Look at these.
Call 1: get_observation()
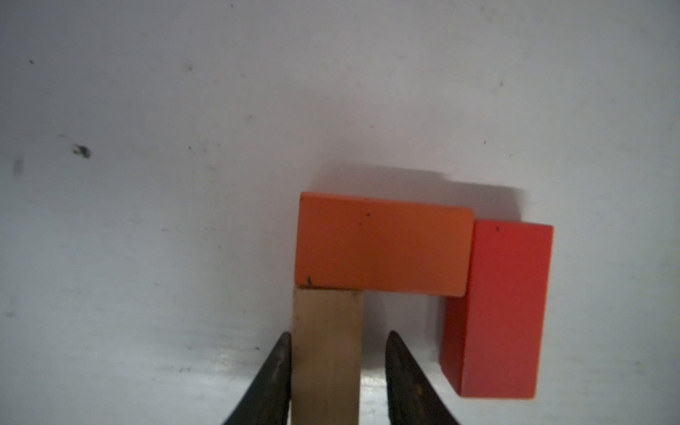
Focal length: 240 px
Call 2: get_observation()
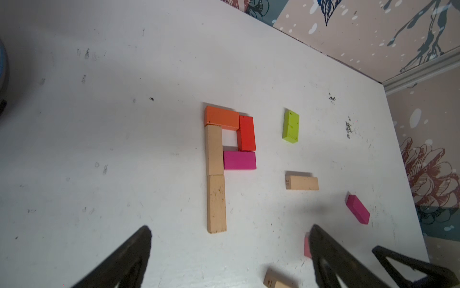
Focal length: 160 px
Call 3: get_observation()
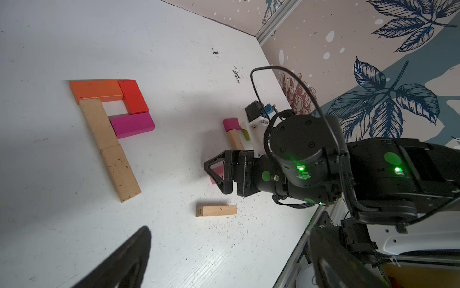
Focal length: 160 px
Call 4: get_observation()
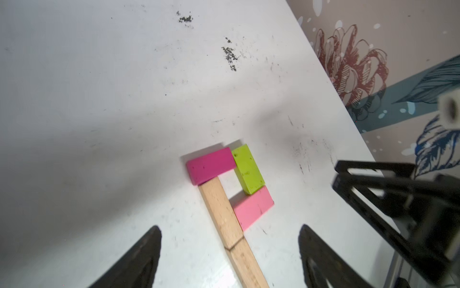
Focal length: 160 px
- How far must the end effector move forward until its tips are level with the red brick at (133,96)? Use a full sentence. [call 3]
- In the gripper's forward direction, the gap from the tips to the red brick at (133,96) measures 22.0 centimeters.
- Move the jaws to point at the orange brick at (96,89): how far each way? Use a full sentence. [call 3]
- To line the gripper up with the orange brick at (96,89), it should move 20.4 centimeters to the left and 4.1 centimeters up.
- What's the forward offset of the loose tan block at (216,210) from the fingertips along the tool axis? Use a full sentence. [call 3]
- The axial distance from the jaws to the loose tan block at (216,210) is 14.2 centimeters.
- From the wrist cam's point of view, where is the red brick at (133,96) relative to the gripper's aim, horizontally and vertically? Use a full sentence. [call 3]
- To aim the arm at the red brick at (133,96), jog it 16.6 centimeters to the left and 2.6 centimeters up.
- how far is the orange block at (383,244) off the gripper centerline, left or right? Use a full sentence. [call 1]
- The left/right gap between the gripper fingers and the orange block at (383,244) measures 1.4 centimeters to the right.
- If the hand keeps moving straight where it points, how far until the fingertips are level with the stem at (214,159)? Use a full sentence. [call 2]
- Projected onto the approach axis, the distance from the fingertips to the stem at (214,159) comes to 15.0 centimeters.
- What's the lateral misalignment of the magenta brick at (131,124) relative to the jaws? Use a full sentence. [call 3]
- The left-right offset of the magenta brick at (131,124) with respect to the end effector is 15.7 centimeters to the left.
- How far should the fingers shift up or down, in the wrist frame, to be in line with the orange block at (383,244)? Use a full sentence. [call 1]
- The gripper's vertical error to the orange block at (383,244), expressed in its own frame, is 4.3 centimeters up.
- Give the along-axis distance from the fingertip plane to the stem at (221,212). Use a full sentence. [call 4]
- The fingertips would come level with the stem at (221,212) after a forward move of 7.5 centimeters.
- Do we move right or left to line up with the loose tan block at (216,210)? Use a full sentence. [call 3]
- Measured against the claw, the loose tan block at (216,210) lies left.
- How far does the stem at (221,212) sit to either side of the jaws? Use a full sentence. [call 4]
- The left/right gap between the gripper fingers and the stem at (221,212) measures 0.8 centimeters to the left.
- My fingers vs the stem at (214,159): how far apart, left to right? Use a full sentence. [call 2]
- Measured sideways from the fingers, the position of the stem at (214,159) is 2.2 centimeters to the left.
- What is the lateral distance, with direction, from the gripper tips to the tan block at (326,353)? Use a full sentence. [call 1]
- Centering the tool tip on the tan block at (326,353) calls for a sideways translation of 0.4 centimeters to the left.
